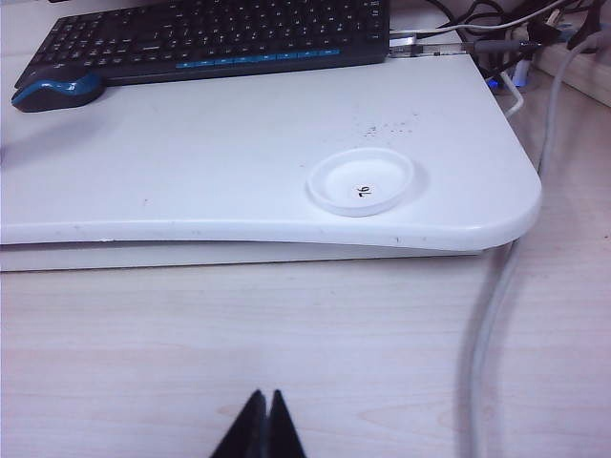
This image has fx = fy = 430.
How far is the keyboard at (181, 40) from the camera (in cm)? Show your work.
Physical size ≈ 43.5 cm
Opposite edges: (36, 52), (389, 23)
Size in the image = √((389 - 36)² + (52 - 23)²) = 354 px
Depth = focal length × physical size / size in the image = 430 × 43.5 / 354 = 52.8 cm
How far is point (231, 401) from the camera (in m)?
0.241
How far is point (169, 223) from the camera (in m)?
0.286
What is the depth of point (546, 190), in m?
0.348
